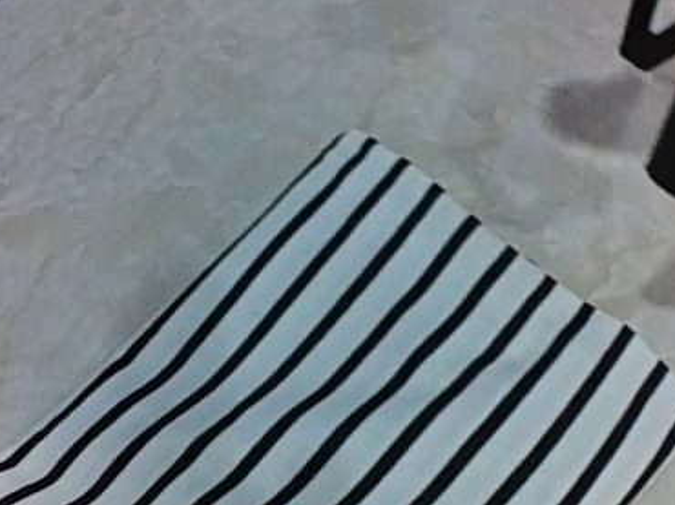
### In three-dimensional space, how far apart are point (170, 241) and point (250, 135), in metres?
around 0.068 m

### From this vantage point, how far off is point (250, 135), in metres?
around 0.310 m

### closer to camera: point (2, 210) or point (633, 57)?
point (633, 57)

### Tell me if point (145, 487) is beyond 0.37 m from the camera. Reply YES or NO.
NO

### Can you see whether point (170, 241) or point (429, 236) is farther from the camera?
point (170, 241)

